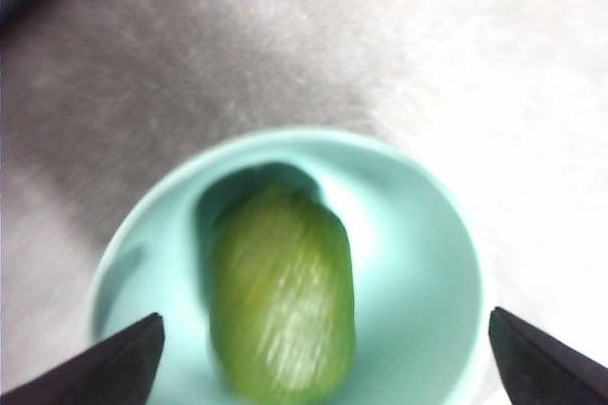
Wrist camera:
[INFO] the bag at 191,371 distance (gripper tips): Bag not found
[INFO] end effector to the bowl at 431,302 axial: 1.6 in
